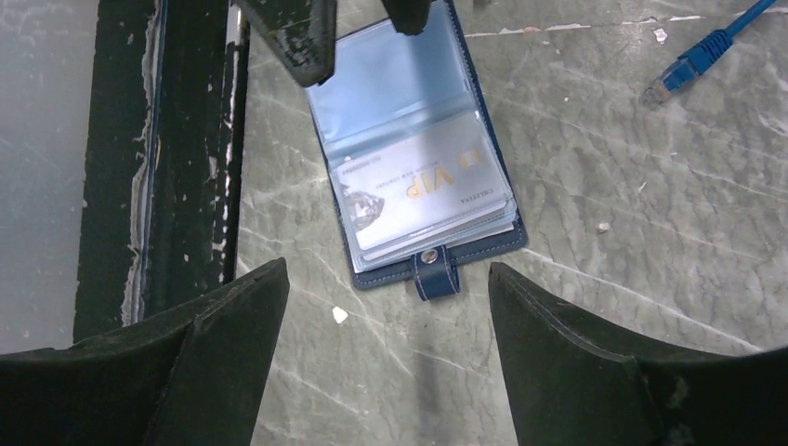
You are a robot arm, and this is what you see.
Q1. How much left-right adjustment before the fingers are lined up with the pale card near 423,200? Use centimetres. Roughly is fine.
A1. 2 cm right

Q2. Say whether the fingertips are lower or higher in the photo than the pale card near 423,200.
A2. lower

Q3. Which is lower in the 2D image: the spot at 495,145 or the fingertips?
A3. the fingertips

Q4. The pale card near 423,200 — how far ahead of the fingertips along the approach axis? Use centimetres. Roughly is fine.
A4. 7 cm

